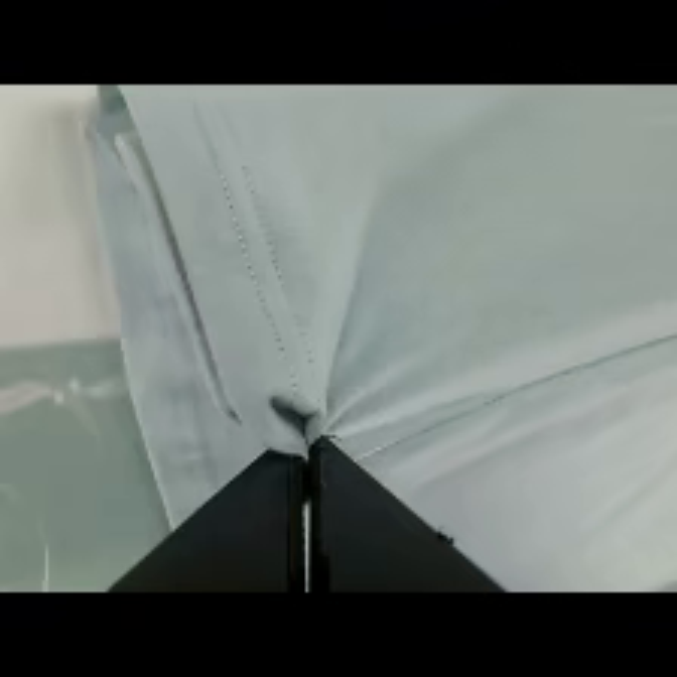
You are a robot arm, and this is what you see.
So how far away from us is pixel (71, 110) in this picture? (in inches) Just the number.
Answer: 8.3
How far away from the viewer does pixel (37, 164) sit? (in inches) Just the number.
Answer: 8.4
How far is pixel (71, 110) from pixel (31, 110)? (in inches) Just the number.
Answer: 0.4
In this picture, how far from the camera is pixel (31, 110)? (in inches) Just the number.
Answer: 8.2
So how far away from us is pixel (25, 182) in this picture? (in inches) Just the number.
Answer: 8.4
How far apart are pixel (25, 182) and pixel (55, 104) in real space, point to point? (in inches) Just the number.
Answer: 1.0
